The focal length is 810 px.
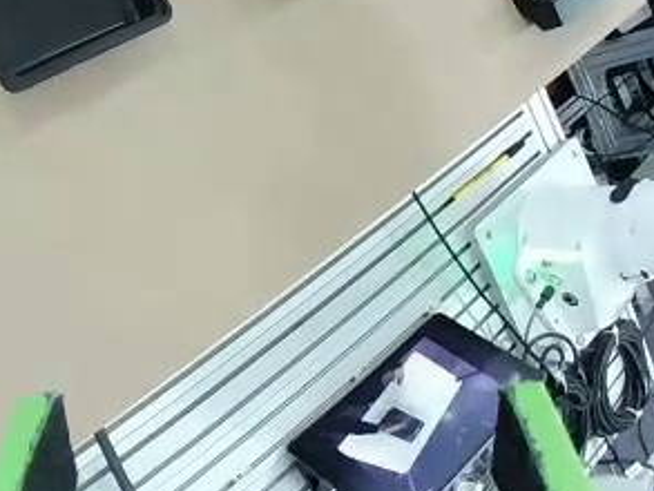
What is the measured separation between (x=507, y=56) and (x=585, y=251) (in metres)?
0.260

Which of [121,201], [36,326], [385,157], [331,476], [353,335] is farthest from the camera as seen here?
[353,335]

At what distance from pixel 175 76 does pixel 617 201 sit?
0.550 m

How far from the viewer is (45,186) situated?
52.6cm

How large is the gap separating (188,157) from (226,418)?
28.7 cm

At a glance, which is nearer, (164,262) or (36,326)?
(36,326)

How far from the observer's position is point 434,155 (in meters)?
0.738

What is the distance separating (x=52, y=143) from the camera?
529mm

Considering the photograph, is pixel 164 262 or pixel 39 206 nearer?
pixel 39 206

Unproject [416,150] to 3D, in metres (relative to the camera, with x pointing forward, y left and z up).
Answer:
(0.724, -0.081, 0.085)

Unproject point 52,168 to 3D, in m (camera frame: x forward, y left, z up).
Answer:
(0.529, 0.188, 0.051)

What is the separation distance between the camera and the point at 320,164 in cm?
66.1

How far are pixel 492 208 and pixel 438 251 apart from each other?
4.15 inches

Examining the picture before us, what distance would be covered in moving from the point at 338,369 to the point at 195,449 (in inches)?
7.01

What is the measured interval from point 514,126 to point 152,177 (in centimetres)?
58.1

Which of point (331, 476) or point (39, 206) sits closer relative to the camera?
point (39, 206)

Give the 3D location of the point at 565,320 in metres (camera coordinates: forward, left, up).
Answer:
(1.014, -0.310, -0.101)

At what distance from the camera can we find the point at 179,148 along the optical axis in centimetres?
58.7

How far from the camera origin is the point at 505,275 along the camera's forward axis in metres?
0.969

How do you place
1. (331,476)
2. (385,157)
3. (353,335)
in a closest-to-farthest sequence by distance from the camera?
(385,157) → (331,476) → (353,335)

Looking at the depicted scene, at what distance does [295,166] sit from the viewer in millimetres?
647

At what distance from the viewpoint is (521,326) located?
978mm

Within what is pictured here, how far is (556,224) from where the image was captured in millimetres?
950
